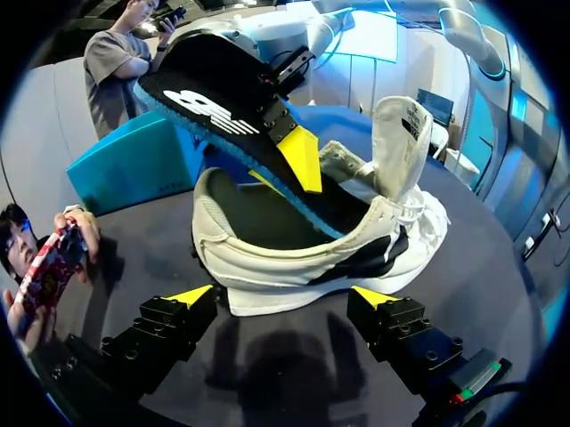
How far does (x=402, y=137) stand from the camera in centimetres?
11.4

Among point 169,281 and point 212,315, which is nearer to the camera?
point 212,315

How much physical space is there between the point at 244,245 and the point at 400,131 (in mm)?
140

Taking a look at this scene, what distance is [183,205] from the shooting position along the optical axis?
11.16 inches

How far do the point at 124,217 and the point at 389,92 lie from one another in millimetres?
2638

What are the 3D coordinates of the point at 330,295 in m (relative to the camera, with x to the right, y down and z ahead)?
(0.047, 0.078, 0.172)

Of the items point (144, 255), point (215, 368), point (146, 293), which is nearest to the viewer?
point (215, 368)

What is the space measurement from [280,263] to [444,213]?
215 millimetres

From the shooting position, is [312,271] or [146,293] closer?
[312,271]

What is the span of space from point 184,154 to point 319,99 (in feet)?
6.72

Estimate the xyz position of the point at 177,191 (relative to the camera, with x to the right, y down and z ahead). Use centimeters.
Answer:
(-19.4, -4.8, 30.6)

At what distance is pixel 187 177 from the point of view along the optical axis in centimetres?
29.3

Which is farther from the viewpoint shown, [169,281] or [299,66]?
[169,281]

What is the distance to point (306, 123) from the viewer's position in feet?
1.91

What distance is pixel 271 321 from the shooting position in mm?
155

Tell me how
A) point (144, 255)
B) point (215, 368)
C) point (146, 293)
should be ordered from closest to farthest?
point (215, 368) < point (146, 293) < point (144, 255)

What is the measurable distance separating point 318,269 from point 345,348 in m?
0.09

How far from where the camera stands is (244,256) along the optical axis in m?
0.11

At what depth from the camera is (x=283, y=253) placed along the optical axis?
109 mm

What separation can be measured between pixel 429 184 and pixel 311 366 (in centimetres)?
40.3

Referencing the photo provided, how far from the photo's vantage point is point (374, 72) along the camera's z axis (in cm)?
151.1

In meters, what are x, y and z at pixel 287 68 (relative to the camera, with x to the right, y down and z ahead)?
(0.003, -0.118, 0.114)

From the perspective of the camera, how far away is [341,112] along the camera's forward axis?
732mm
